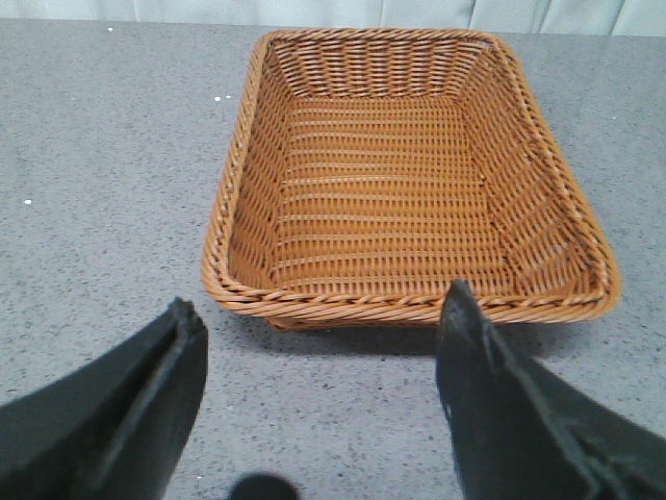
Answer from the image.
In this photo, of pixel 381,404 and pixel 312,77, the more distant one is pixel 312,77.
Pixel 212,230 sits 31 centimetres from the camera.
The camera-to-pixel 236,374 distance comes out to 32 centimetres.
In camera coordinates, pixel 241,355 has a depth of 33 centimetres.
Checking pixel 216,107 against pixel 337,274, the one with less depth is pixel 337,274.
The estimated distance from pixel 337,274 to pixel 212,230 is 10 centimetres.
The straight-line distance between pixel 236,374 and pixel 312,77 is 32 centimetres.
